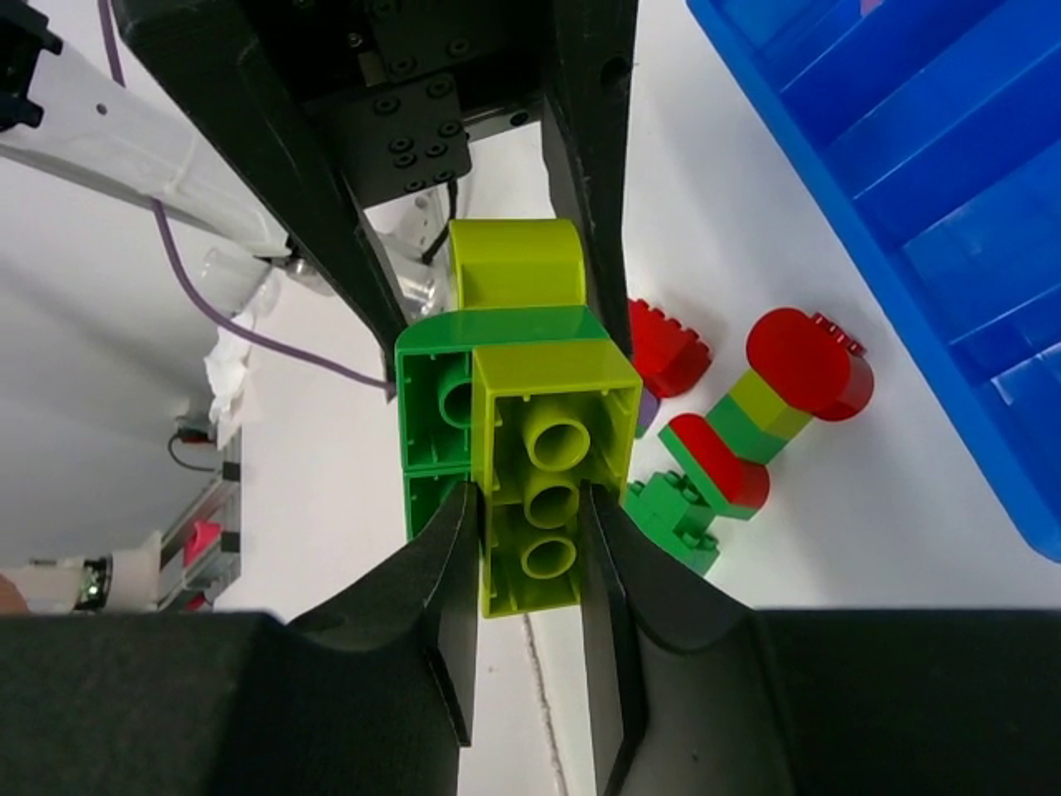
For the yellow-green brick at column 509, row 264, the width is 0.021 m.
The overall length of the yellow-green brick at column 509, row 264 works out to 0.031 m.
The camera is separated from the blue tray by 0.336 m.
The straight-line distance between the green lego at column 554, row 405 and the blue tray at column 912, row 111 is 0.320 m.
